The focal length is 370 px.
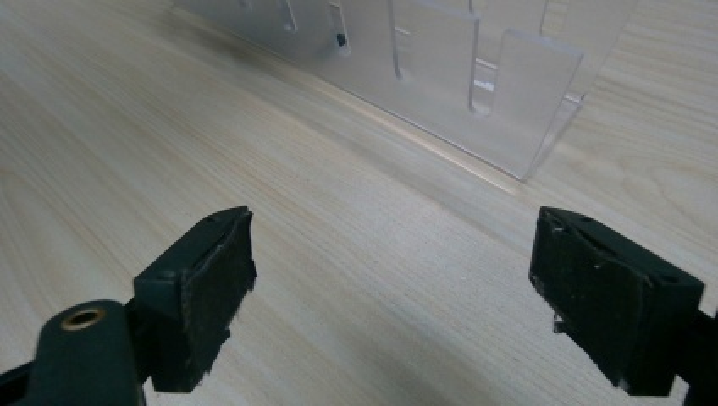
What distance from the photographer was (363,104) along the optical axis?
8.13 inches

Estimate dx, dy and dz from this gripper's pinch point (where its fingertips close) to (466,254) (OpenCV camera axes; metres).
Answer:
(0.036, 0.015, 0.041)

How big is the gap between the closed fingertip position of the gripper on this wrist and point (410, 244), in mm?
49

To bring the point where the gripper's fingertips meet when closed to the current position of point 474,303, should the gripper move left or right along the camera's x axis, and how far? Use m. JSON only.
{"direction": "right", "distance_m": 0.036}

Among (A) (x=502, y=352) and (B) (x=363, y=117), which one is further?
(B) (x=363, y=117)

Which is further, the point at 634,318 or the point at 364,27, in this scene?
the point at 364,27

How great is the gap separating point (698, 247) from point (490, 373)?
0.10 meters

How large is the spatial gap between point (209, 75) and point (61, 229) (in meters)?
0.12

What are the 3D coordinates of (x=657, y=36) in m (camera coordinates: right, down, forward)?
(0.177, -0.098, 0.216)

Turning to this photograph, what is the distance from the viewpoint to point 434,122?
180 mm

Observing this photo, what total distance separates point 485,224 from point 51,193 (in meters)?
0.22

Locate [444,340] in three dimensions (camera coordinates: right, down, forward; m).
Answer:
(0.032, 0.051, 0.136)

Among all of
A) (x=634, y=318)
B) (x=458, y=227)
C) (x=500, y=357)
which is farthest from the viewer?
(x=458, y=227)

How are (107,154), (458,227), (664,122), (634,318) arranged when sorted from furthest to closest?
(107,154), (664,122), (458,227), (634,318)

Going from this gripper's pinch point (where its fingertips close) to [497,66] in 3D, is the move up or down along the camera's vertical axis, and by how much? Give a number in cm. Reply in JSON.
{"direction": "up", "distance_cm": 5.6}

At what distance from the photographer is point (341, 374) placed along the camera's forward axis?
0.13 m

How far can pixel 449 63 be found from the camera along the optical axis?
0.480 feet

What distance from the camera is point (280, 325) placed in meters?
0.14

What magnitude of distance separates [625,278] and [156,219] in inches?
7.27

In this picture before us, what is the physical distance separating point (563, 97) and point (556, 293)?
0.07m

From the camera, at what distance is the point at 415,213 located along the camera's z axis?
0.17 meters

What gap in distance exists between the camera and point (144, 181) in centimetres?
19.2

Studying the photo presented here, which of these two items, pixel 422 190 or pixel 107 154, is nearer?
pixel 422 190

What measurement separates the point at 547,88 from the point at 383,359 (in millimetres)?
112

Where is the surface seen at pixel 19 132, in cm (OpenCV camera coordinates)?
(-20.6, -4.2, 22.2)

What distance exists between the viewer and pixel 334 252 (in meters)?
0.16

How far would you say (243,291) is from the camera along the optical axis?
8.9 cm
